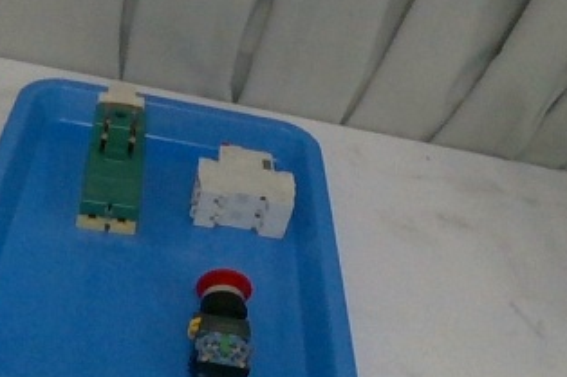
Estimate the white blocky component's real width, not how big it looks in the image. Answer in a sentence. The real-world width of the white blocky component is close to 7.6 centimetres.
To pick up the green-topped cream block, how wide is it across? Answer in a sentence. The true width of the green-topped cream block is 4.1 centimetres.
Find the distance between the white blocky component and the camera. Answer in a sentence. The camera sees the white blocky component at a depth of 54.7 centimetres.
What's the depth of the button in this frame? Answer in a sentence. In this image, the depth of the button is roughly 44.8 centimetres.
What is the depth value of the blue tray? Answer in a sentence. Looking through the camera, the blue tray is about 45.2 centimetres away.
